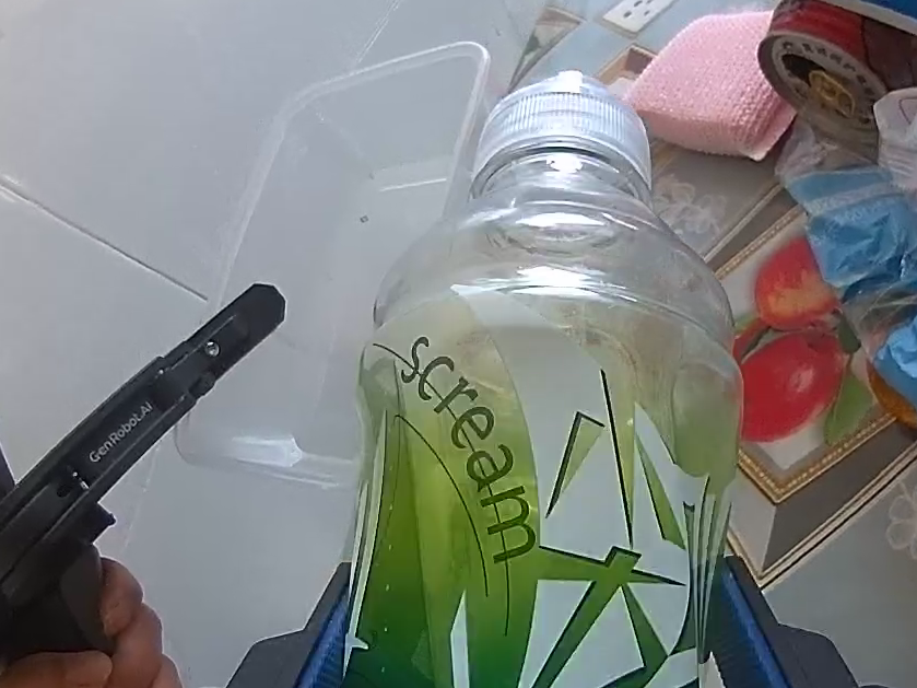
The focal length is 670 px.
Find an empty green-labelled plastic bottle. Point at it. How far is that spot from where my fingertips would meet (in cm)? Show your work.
Where the fingertips would meet: at (556, 596), depth ~ 12.9 cm
Empty green-labelled plastic bottle: at (541, 524), depth ~ 9.0 cm
Ahead = object depth - fingertip depth = 9.0 - 12.9 = -3.9 cm
Right of the fingertips ~ -0.2 cm
Down from the fingertips ~ -2.1 cm
Distance = sqrt(ahead**2 + right**2 + down**2) = sqrt((-3.9)**2 + (-0.2)**2 + (-2.1)**2) = 4.4 cm
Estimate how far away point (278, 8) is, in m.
0.396
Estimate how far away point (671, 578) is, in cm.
9.3
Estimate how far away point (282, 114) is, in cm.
41.0
